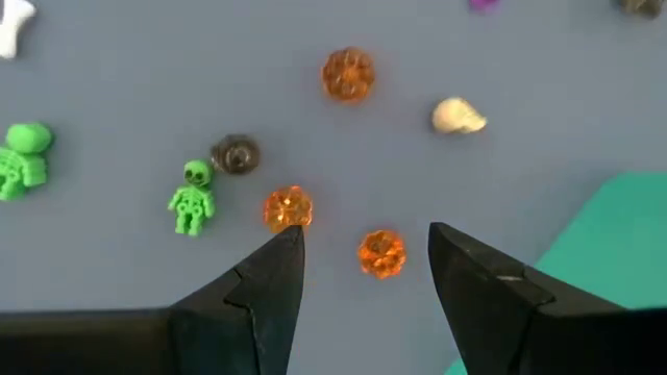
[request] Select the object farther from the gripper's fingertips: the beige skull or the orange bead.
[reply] the beige skull
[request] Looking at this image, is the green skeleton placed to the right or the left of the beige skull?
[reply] left
